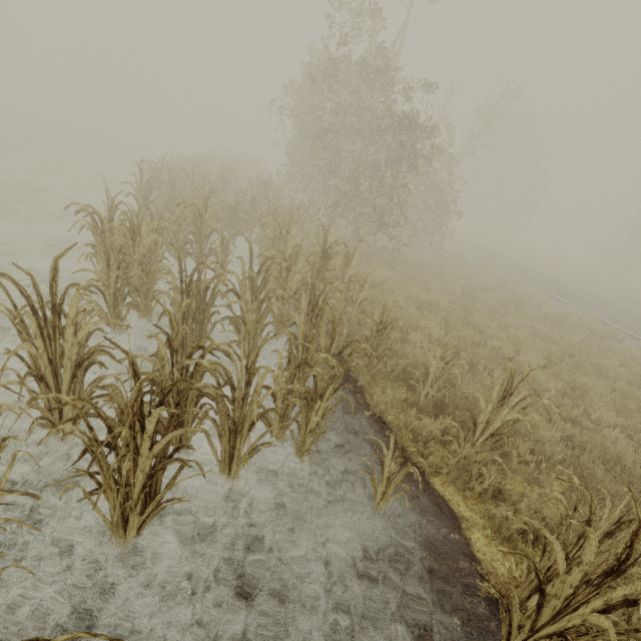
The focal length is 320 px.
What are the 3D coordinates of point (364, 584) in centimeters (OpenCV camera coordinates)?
(38, 232, 281)

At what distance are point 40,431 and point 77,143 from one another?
26.7 meters

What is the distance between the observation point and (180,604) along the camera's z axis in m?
2.43

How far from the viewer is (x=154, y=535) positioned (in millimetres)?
2793

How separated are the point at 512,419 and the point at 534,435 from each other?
4.56ft

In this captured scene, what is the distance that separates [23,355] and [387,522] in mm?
4992

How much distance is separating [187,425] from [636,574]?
434cm

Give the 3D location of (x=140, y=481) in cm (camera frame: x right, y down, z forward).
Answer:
(-131, 117, 233)

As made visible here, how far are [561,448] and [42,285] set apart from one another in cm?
893

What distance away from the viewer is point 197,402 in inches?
124

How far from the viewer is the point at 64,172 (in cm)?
1393

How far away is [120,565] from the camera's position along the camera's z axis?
2559 millimetres

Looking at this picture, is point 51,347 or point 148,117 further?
point 148,117

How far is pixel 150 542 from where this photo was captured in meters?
2.74

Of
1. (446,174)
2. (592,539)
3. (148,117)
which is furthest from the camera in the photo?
(148,117)

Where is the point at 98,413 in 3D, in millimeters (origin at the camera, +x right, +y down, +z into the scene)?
(-1375, 574, 1986)

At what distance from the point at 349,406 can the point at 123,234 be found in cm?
460

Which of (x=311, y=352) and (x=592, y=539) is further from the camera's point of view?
(x=311, y=352)

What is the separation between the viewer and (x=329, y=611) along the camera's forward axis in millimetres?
2586

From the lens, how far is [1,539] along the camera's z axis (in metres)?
2.51

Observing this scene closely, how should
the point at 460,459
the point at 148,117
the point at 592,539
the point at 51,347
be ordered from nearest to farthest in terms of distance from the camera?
1. the point at 592,539
2. the point at 51,347
3. the point at 460,459
4. the point at 148,117

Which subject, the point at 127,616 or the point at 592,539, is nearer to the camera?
the point at 592,539
